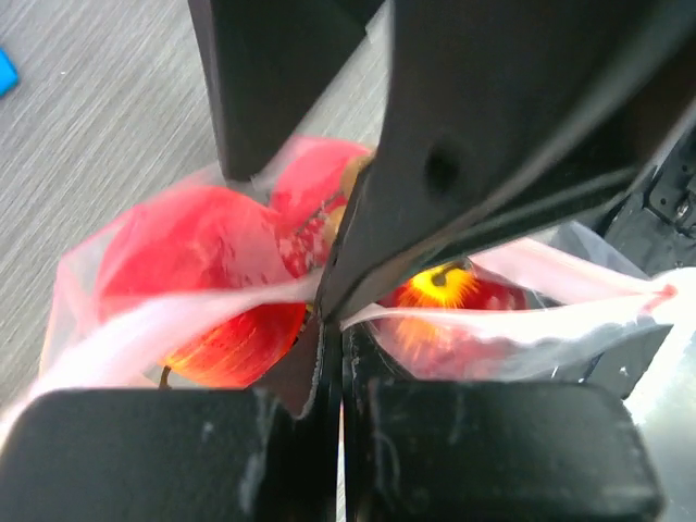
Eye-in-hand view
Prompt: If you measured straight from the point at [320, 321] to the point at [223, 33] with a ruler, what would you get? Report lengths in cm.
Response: The distance is about 7.7cm.

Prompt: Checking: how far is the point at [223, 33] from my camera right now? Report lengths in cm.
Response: Roughly 8.6cm.

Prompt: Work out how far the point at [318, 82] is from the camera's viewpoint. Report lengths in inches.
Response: Somewhere near 4.5in.

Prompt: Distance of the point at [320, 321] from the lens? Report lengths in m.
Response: 0.125m or so.

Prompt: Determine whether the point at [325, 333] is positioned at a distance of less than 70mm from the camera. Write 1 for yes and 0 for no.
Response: 0

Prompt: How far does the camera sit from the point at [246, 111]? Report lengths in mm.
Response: Estimated at 106mm.

